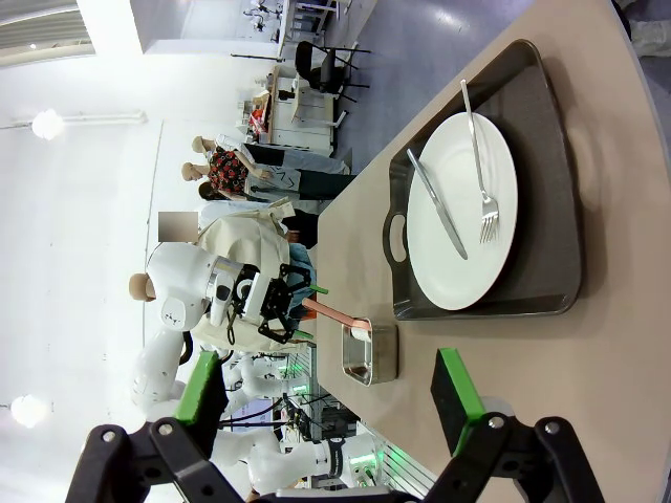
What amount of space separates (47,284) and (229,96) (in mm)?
3391

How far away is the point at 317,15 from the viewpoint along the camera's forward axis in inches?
172.62

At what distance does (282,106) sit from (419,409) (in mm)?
4249

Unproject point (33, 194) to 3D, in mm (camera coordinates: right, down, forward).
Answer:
(-4071, -854, 3877)

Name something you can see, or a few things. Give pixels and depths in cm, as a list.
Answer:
- plate [461,210]: 48.2 cm

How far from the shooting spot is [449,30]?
1.90m

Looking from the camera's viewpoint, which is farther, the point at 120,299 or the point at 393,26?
the point at 120,299

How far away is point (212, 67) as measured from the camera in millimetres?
4018

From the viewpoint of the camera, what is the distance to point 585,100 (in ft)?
0.95

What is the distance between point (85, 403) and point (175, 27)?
480.5 centimetres

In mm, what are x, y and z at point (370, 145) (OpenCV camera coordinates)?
(292, -977, 3183)

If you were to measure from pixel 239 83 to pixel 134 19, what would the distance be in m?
1.61

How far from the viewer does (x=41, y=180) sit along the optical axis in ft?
12.92

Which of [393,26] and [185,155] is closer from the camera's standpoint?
[393,26]

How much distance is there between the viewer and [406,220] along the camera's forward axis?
2.116 feet

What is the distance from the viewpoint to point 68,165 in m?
4.10

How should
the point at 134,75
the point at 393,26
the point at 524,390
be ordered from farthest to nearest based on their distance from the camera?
the point at 134,75 → the point at 393,26 → the point at 524,390

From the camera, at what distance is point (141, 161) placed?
174.65 inches
